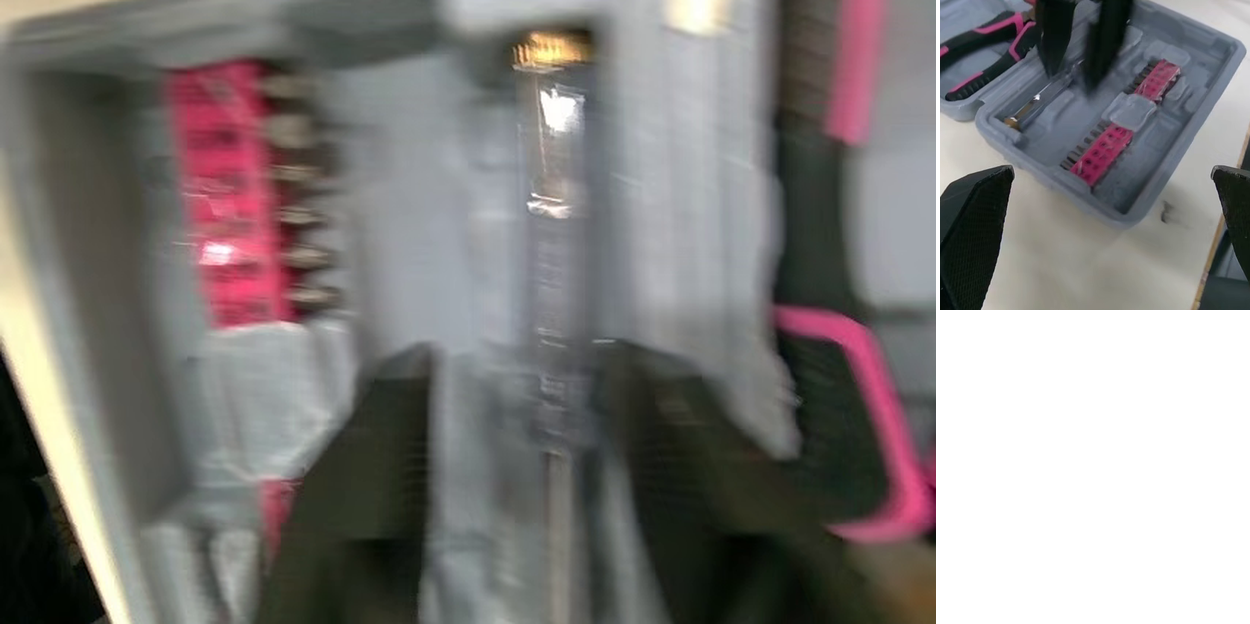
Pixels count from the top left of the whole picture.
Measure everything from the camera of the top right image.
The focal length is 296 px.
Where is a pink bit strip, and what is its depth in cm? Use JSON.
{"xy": [1108, 143], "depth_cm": 18.2}
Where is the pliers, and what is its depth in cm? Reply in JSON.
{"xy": [976, 45], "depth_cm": 22.8}
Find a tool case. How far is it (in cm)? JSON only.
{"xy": [1188, 135], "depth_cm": 19.1}
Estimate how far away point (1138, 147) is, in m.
0.192
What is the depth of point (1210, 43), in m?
0.253
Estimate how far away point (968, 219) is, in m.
0.067
